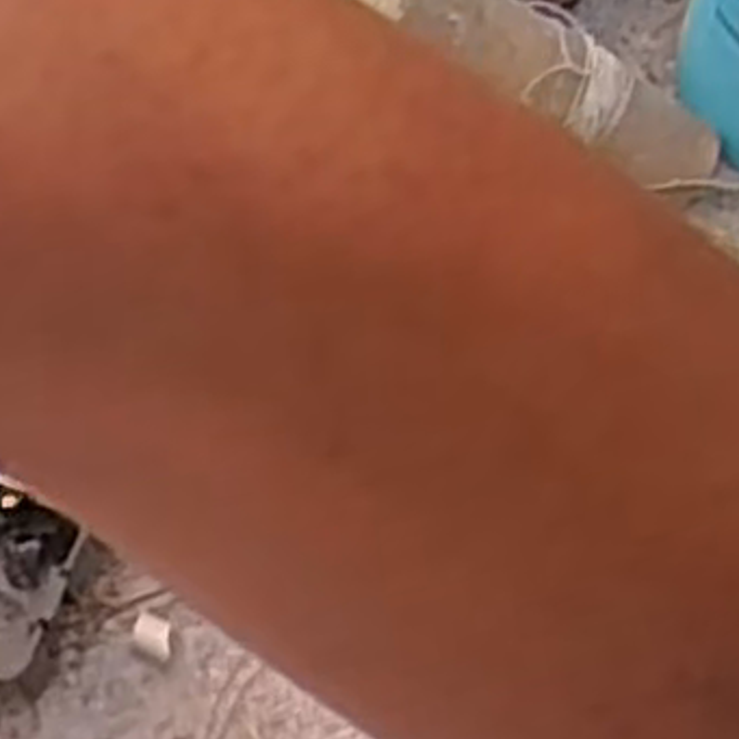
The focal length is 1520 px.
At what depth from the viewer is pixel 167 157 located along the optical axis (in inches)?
3.62

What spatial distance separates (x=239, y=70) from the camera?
93mm

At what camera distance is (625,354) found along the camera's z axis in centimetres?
11.3

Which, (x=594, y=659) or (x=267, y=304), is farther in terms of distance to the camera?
(x=594, y=659)

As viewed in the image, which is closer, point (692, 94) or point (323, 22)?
point (323, 22)

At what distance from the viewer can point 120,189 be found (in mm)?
92

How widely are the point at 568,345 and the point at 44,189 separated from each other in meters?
0.040

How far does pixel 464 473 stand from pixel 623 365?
0.56 inches

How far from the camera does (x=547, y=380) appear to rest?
11.0cm

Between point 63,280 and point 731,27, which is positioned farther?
point 731,27

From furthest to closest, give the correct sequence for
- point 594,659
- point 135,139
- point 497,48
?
point 497,48 → point 594,659 → point 135,139

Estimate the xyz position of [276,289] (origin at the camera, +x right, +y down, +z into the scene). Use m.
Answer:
(-0.006, -0.005, 0.100)

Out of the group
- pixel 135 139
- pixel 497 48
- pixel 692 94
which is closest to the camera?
pixel 135 139

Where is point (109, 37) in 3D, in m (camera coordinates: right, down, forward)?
(-0.015, -0.019, 0.088)

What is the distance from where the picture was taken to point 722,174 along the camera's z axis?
81.7cm

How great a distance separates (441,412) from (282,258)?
0.060ft

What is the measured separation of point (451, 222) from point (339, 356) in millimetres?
12

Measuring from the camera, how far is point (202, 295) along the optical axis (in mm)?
99

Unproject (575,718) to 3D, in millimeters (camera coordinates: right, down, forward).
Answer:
(18, 30, 132)

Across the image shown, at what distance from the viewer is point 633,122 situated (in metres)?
0.772

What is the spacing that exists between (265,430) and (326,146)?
23 millimetres

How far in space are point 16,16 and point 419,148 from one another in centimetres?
2.8

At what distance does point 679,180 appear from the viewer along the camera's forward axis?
797 millimetres
